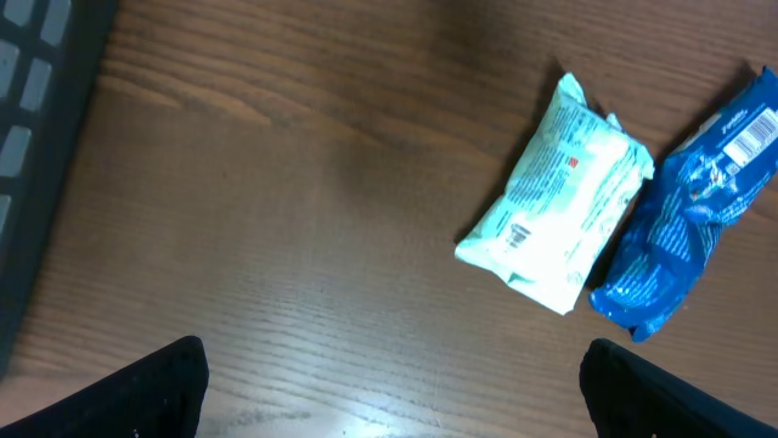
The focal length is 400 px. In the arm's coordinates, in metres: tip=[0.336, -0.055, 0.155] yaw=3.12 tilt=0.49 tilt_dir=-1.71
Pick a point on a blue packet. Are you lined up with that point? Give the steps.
Blue packet: at (717, 170)
Where the gripper would land: (375, 279)
Error right in the picture ≈ 0.212 m
Error up in the picture ≈ 0.072 m
Picture right, in the arm's axes = (cos(yaw), sin(yaw)) = (cos(3.12), sin(3.12)) = (-1.000, 0.022)
Picture up, in the arm's axes = (-sin(yaw), cos(yaw)) = (-0.022, -1.000)
Move = error right · picture right + error up · picture up = 0.212 · (-1.000, 0.022) + 0.072 · (-0.022, -1.000) = (-0.214, -0.067) m
New position = tip + move = (0.336, -0.055) + (-0.214, -0.067) = (0.122, -0.122) m
Length of the move = √((-0.214)² + (-0.067)²) = 0.224 m
Lined up (within 0.02 m)? 0.224 ≥ 0.02, so no
